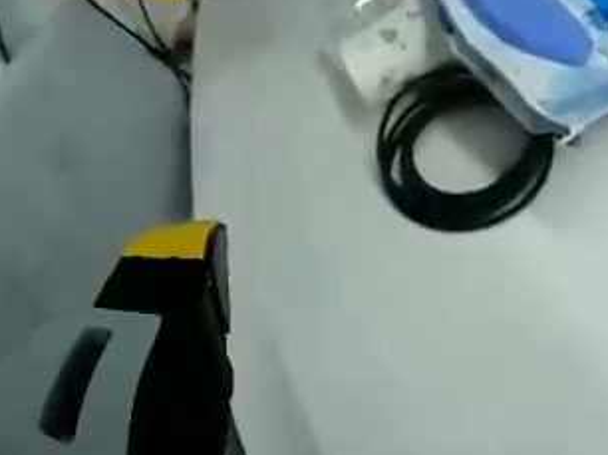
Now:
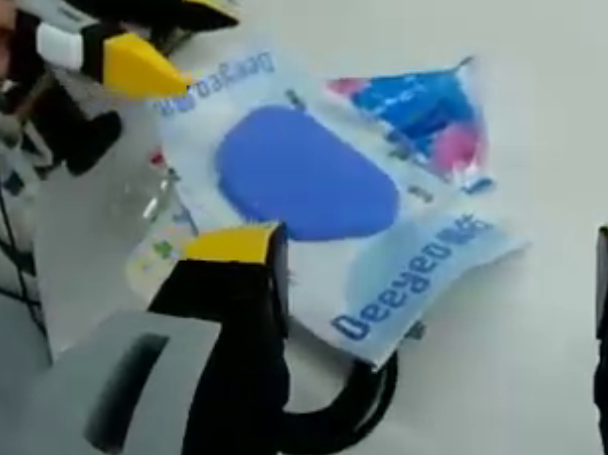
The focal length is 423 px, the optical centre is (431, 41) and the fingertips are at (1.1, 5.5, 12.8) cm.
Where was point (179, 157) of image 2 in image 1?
out of view
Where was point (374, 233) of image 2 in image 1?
[571, 65]
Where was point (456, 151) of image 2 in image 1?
out of view
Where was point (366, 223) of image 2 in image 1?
[567, 57]
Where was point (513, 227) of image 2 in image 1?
out of view
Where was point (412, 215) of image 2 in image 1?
[598, 65]
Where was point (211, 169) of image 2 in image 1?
out of view
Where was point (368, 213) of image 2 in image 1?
[570, 51]
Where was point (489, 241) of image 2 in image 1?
out of view
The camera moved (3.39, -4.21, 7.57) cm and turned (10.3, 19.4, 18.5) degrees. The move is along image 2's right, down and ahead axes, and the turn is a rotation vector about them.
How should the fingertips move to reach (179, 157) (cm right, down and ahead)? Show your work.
In image 1: out of view, so can't triangulate
Depth by eye ≈ 18.6 cm
Right of the camera ≈ -13.2 cm
Down from the camera ≈ 6.1 cm
From the fingertips = (right, down, depth) − fingertips = (-13.2, 6.1, 18.6) − (1.1, 5.5, 12.8) = (-14.3, 0.6, 5.8) cm
Is that point where the fingertips would close? no
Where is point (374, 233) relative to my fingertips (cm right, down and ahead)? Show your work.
In image 1: (571, 65)
Lens distortion: too large to triangulate
Depth by eye ≈ 17.4 cm
Right of the camera ≈ -2.6 cm
Down from the camera ≈ 8.6 cm
From the fingertips = (right, down, depth) − fingertips = (-2.6, 8.6, 17.4) − (1.1, 5.5, 12.8) = (-3.7, 3.1, 4.6) cm
Is that point where the fingertips would close? no
